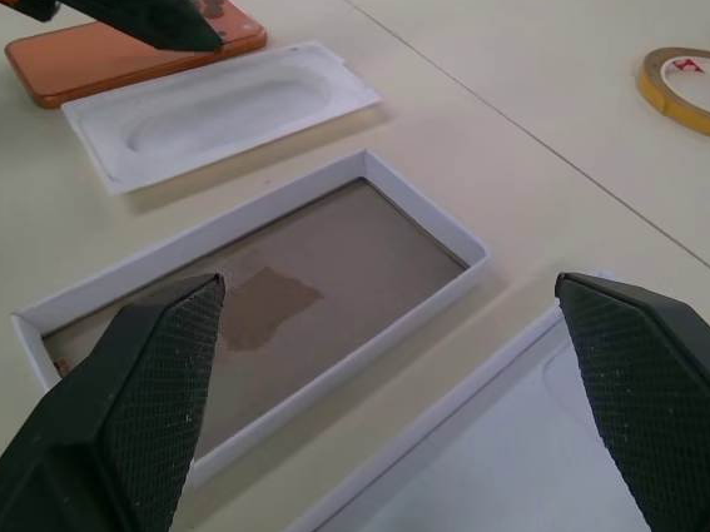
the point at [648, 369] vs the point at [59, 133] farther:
the point at [59, 133]
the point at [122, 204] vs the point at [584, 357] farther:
the point at [122, 204]
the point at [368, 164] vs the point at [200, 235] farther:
the point at [368, 164]
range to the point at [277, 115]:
312 mm
